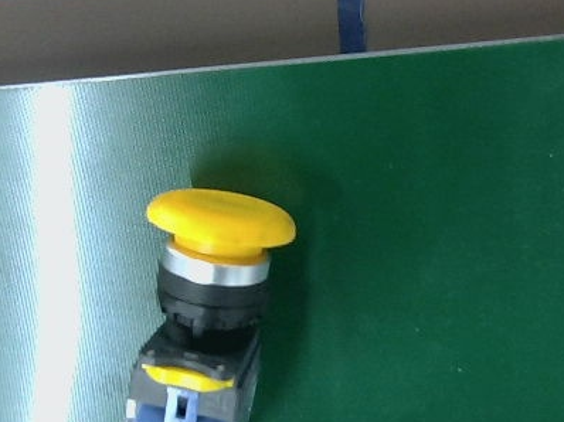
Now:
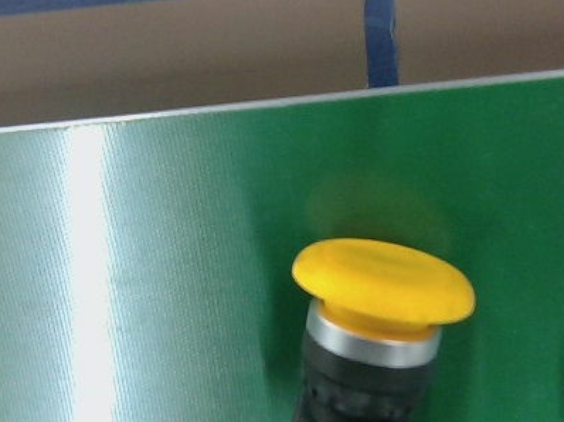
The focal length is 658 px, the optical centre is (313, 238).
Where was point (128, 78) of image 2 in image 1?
[128, 52]
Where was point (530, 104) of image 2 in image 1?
[471, 66]
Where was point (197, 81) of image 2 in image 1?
[190, 55]
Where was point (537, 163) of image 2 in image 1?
[477, 116]
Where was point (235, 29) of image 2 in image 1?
[224, 9]
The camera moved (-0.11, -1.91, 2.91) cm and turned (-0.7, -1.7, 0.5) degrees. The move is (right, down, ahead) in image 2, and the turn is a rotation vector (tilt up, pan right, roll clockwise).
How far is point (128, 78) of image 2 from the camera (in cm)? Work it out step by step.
In image 1: (128, 52)
Lens distortion: small
With the camera's turn undone = (128, 52) rotated by (0.7, 1.7, -0.5) degrees = (147, 46)
Shift in y = 46 - 78 = -32 px
Pixels from centre = 46 - 238 = -192 px
Depth = (focal length * move down - pixels from centre * move ahead) / shift = (658 * (-1.91) - (-192) * 2.91) / (-32) = (-1256.78 - (-558.72)) / (-32) = -698.06 / (-32) = 21.8 cm
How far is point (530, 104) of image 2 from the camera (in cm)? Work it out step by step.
In image 1: (471, 66)
Lens distortion: small
With the camera's turn undone = (471, 66) rotated by (0.7, 1.7, -0.5) degrees = (491, 55)
Shift in y = 55 - 104 = -49 px
Pixels from centre = 55 - 238 = -183 px
Depth = (focal length * move down - pixels from centre * move ahead) / shift = (658 * (-1.91) - (-183) * 2.91) / (-49) = (-1256.78 - (-532.53)) / (-49) = -724.25 / (-49) = 14.8 cm
